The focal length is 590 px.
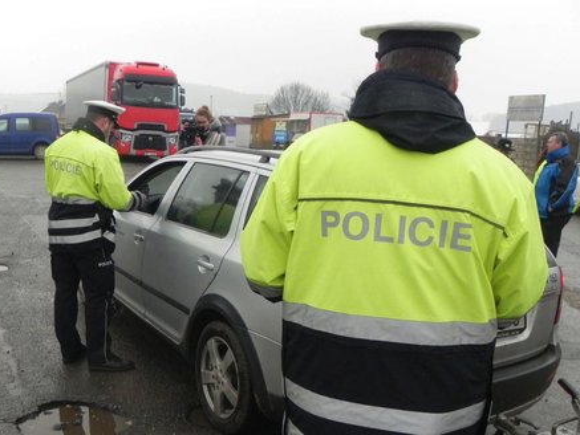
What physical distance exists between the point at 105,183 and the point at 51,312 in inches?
77.9

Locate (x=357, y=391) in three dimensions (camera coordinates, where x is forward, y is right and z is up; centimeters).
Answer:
(159, 18, -47)

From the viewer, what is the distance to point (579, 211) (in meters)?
15.8

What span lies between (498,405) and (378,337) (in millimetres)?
1824

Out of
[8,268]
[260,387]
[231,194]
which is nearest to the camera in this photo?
[260,387]

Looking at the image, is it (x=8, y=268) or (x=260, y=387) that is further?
(x=8, y=268)

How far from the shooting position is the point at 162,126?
790 inches

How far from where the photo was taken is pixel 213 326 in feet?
11.2

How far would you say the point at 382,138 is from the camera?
160 cm

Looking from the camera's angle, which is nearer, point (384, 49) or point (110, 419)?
point (384, 49)

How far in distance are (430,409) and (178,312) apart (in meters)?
2.49

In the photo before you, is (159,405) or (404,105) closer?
(404,105)

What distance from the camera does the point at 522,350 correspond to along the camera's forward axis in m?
3.22

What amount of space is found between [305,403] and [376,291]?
409 mm

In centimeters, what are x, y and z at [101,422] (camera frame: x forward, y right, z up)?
(345, -113, -123)

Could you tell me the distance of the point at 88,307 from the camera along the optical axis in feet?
13.2

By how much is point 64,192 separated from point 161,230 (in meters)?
0.71

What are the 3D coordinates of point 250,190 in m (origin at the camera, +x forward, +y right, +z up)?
(3.51, -0.24, 0.16)

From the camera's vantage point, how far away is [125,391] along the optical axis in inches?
151

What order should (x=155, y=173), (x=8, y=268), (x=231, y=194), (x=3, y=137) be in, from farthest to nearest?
(x=3, y=137), (x=8, y=268), (x=155, y=173), (x=231, y=194)

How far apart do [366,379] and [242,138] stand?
136 feet

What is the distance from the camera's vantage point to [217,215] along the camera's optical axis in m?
3.70

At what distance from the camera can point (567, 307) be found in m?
6.65
